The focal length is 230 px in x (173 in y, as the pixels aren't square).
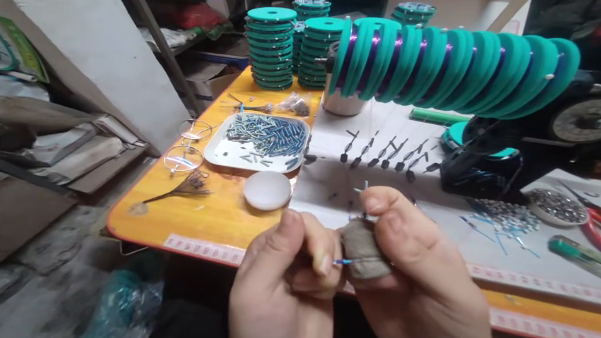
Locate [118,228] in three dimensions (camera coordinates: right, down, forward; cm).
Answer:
(-19.9, 8.5, 25.3)

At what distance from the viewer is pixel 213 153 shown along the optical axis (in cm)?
31.8

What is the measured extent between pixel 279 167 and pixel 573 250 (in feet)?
1.038

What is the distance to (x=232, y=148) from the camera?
326mm

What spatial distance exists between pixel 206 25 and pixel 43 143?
0.866 meters

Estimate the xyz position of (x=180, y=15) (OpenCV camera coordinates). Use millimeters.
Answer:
(-558, -945, 859)

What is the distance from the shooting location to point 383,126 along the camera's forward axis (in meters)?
0.366

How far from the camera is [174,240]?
0.251m

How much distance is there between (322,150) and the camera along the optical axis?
12.35 inches

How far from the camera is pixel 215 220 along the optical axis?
0.266m

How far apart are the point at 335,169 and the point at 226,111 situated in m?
0.229

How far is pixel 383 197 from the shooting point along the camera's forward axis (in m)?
0.139

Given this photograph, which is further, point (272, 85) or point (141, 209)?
point (272, 85)

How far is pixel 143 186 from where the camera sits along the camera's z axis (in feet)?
0.924

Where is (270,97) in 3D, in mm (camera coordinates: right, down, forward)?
(-58, -184, 410)

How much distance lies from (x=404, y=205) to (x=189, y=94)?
45.12 inches

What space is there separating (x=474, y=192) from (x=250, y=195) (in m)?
0.266

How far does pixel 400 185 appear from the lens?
11.68 inches

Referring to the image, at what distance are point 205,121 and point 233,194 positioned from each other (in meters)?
0.178
